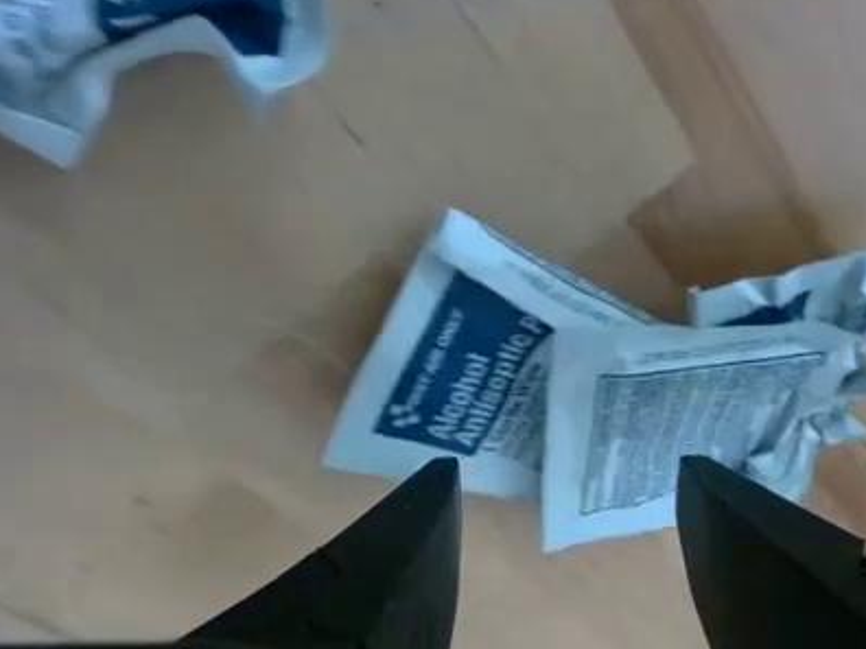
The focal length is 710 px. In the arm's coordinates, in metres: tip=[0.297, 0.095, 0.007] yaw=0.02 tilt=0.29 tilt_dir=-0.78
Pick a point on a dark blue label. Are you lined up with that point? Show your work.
Dark blue label: at (482, 337)
Where the gripper would land: (569, 454)
Offset right in the image ≈ -0.014 m
Offset up in the image ≈ 0.021 m
Image right, in the arm's axes = (cos(yaw), sin(yaw)) = (cos(0.02), sin(0.02)) = (1.000, 0.020)
Image up, in the arm's axes = (-sin(yaw), cos(yaw)) = (-0.020, 1.000)
Move = offset right × image right + offset up × image up = -0.014 × (1.000, 0.020) + 0.021 × (-0.020, 1.000) = (-0.014, 0.021) m
New position = tip + move = (0.297, 0.095) + (-0.014, 0.021) = (0.283, 0.116) m
Length of the move = √((-0.014)² + 0.021²) = 0.025 m
Lined up (within 0.02 m)? 0.025 ≥ 0.02, so no
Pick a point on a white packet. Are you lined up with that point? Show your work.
White packet: at (14, 51)
Where the gripper would land: (569, 454)
Offset right in the image ≈ -0.063 m
Offset up in the image ≈ 0.063 m
Image right, in the arm's axes = (cos(yaw), sin(yaw)) = (cos(0.02), sin(0.02)) = (1.000, 0.020)
Image up, in the arm's axes = (-sin(yaw), cos(yaw)) = (-0.020, 1.000)
Move = offset right × image right + offset up × image up = -0.063 × (1.000, 0.020) + 0.063 × (-0.020, 1.000) = (-0.064, 0.062) m
New position = tip + move = (0.297, 0.095) + (-0.064, 0.062) = (0.233, 0.157) m
Length of the move = √((-0.064)² + 0.062²) = 0.089 m
Lined up (within 0.02 m)? 0.089 ≥ 0.02, so no
